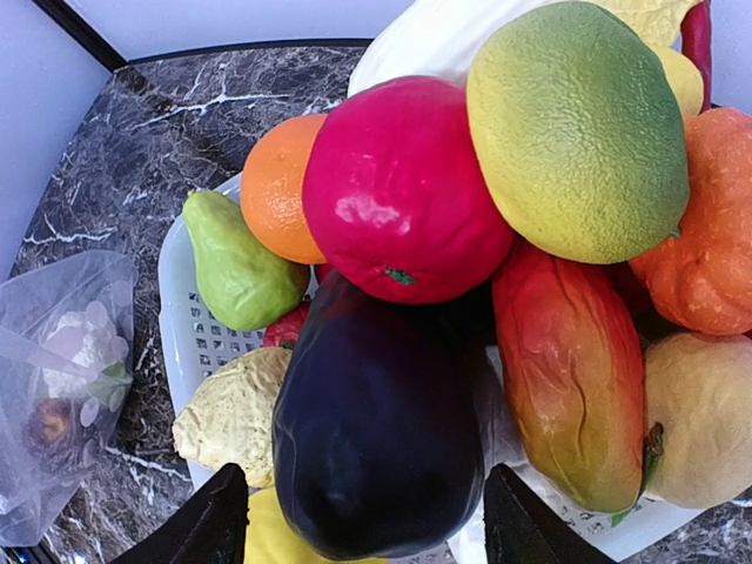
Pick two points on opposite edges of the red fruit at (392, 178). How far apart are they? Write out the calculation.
Real size ≈ 7.2 cm
Endpoints: (362, 92), (436, 301)
Size in pixels = √((436 - 362)² + (301 - 92)²) = 222 px
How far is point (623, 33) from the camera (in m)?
0.066
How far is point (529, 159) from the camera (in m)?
0.080
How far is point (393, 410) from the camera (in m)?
0.111
